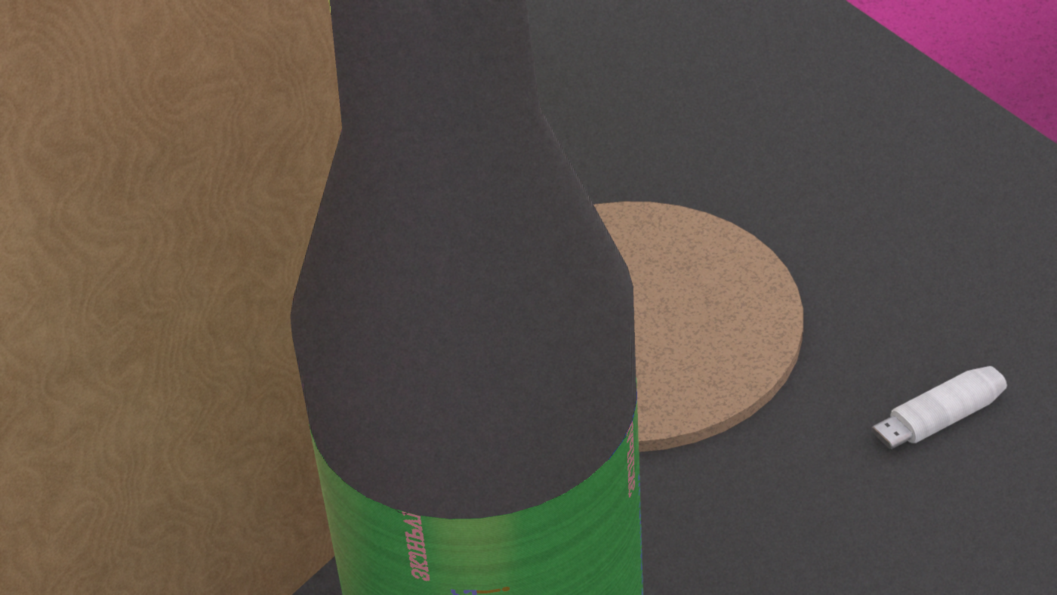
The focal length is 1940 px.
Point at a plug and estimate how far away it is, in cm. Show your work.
Position in the image: (941, 407)
Edge pixels: (930, 389), (948, 425)
Apparent size = sqrt((948 - 930)**2 + (425 - 389)**2) = 40 px
True size ~ 1.0 cm
Depth = focal length * true size / apparent size = 1940 * 1.0 / 40 = 48.5 cm
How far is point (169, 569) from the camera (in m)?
0.42
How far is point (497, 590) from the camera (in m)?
0.34
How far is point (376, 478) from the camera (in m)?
0.33
